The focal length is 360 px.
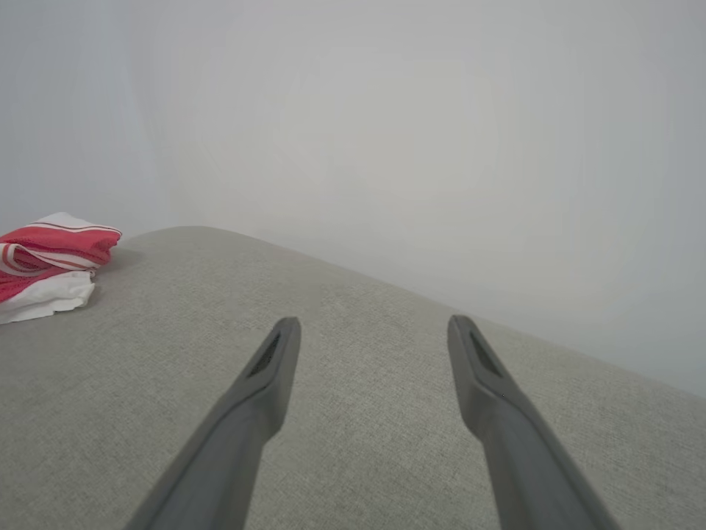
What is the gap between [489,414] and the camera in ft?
0.253

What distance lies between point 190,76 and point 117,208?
0.415 metres

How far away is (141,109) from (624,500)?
966 millimetres

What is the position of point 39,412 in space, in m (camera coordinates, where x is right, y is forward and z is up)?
(-0.217, 0.253, -0.102)

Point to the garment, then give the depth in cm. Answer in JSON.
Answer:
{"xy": [6, 275], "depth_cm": 34.6}

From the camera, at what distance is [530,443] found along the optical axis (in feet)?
0.218

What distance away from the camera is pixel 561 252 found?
42.2 cm

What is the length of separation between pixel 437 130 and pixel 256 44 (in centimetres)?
30.9

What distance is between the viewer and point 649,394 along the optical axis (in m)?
0.279

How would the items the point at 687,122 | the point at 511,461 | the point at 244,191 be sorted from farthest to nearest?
the point at 244,191 → the point at 687,122 → the point at 511,461

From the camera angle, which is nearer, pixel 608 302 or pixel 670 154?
pixel 670 154

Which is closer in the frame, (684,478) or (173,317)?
(684,478)

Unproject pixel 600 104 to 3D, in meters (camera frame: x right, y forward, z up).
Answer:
(0.242, 0.343, 0.156)

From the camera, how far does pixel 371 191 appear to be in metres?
0.533

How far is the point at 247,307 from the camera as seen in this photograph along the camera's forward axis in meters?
0.358

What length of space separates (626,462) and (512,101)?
1.122ft

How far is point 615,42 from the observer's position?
0.317 metres

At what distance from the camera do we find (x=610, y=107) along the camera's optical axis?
1.112 feet
